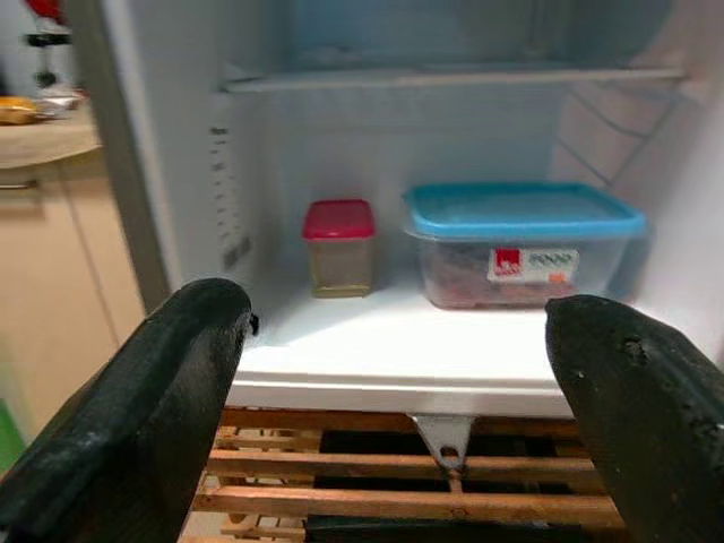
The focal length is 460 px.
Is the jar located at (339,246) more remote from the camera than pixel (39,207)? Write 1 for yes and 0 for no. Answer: 0
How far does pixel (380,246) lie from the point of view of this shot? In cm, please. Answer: About 48.7 cm.
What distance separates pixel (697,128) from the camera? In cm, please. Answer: About 31.3 cm.
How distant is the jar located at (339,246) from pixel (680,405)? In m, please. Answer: About 0.354 m.
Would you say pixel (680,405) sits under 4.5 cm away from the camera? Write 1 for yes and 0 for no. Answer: 0
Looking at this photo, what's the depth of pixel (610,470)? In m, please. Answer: About 0.077 m.
